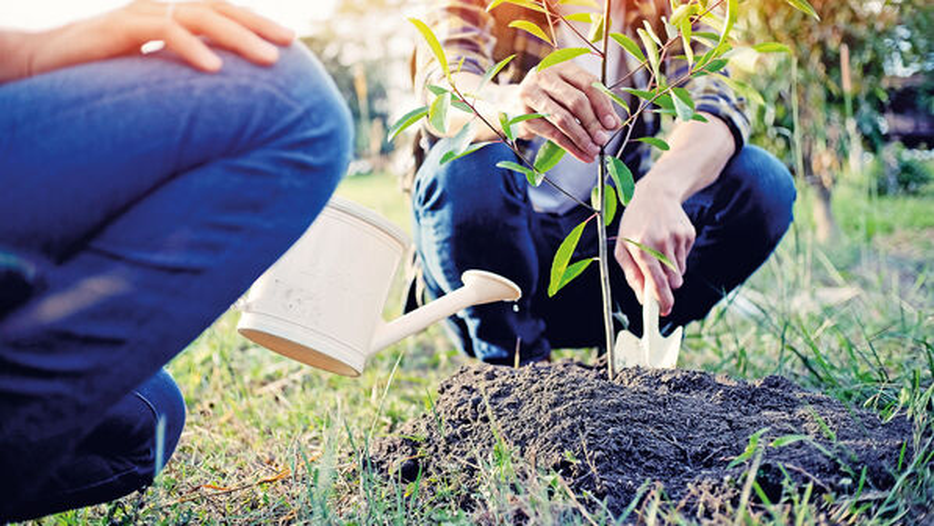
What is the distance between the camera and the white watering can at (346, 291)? Approx. 1.52 meters
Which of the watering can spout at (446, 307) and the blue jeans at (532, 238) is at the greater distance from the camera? The blue jeans
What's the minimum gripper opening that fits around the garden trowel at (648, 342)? Approx. 0.08 meters
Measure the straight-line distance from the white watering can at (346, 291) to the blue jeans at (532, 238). Approx. 0.37 meters
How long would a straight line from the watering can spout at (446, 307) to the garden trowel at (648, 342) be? Approx. 0.26 meters
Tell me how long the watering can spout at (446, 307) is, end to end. Approx. 0.19 meters
